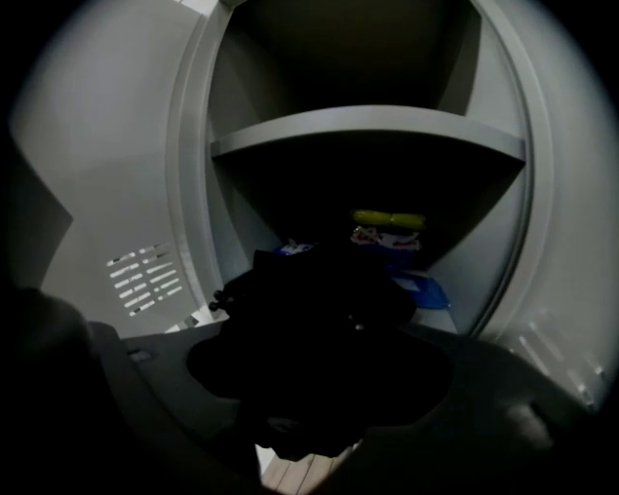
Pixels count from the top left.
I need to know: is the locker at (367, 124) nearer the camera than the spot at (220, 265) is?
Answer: yes
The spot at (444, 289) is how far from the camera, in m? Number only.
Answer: 0.180
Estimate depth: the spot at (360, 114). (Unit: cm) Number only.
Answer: 8.3
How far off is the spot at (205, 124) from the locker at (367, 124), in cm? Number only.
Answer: 15.1
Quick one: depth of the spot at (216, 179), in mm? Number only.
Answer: 165
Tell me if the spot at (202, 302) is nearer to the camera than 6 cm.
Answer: no
